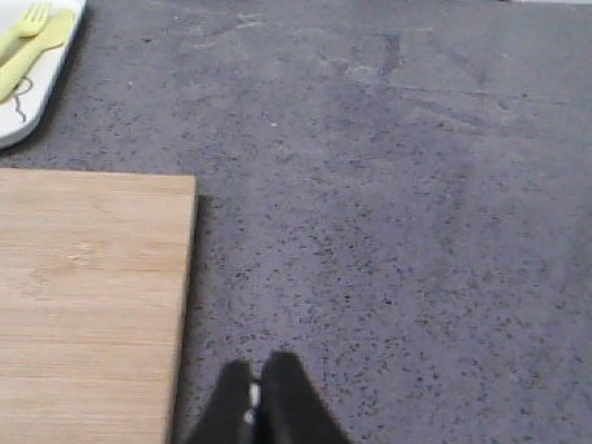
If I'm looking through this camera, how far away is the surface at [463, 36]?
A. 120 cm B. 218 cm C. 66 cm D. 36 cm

C.

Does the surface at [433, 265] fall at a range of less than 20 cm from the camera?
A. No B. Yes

A.

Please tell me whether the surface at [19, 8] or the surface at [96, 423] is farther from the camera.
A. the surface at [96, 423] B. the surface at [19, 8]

B.

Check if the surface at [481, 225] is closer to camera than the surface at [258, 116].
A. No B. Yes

B.

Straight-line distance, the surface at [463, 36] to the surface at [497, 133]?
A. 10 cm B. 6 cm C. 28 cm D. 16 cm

D.

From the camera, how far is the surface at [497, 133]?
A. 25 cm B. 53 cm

B.

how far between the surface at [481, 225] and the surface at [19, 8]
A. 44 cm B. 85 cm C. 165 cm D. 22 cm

A.

